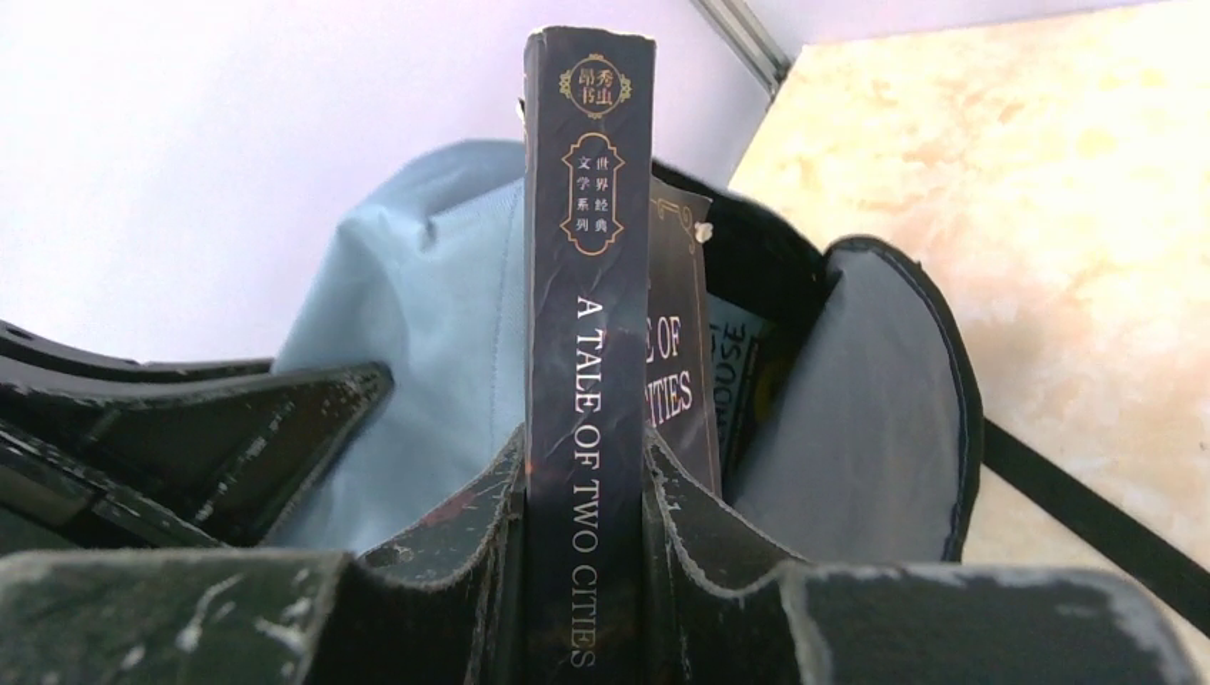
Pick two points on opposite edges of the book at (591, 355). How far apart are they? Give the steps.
Actual size: about 1.8 cm
Edge pixels: (527, 354), (644, 357)
Apparent size = sqrt((644 - 527)^2 + (357 - 354)^2) = 117 px
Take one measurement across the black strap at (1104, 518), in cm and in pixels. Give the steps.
Actual size: about 2.6 cm
Edge pixels: (1087, 542), (1115, 506)
Apparent size = sqrt((1115 - 1087)^2 + (542 - 506)^2) = 46 px
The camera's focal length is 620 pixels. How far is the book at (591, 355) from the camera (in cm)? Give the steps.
Distance = focal length * actual size / apparent size = 620 * 1.8 / 117 = 9.5 cm
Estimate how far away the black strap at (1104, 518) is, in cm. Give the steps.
Distance = focal length * actual size / apparent size = 620 * 2.6 / 46 = 35.0 cm
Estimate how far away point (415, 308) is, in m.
0.227
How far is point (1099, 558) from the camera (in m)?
0.346
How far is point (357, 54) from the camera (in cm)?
51.2
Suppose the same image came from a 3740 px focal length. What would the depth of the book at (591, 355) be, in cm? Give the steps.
Distance = focal length * actual size / apparent size = 3740 * 1.8 / 117 = 57.5 cm
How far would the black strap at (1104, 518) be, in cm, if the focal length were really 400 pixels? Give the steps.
Distance = focal length * actual size / apparent size = 400 * 2.6 / 46 = 22.6 cm
